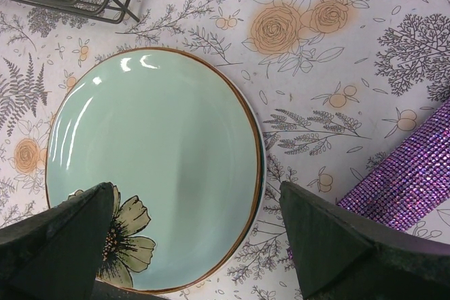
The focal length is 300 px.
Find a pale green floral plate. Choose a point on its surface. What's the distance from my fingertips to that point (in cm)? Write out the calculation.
Where the fingertips would meet: at (195, 189), depth ≈ 14.9 cm
Pale green floral plate: at (155, 132), depth ≈ 25.7 cm
Ahead = object depth − fingertip depth = 25.7 − 14.9 = 10.8 cm
Right of the fingertips ≈ -3.6 cm
Down from the fingertips ≈ -3.6 cm
Distance = √(ahead² + right² + down²) = √(10.8² + (-3.6)² + (-3.6)²) = 11.9 cm
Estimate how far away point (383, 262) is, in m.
0.066
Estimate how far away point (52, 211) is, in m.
0.104
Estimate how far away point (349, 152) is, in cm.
21.4
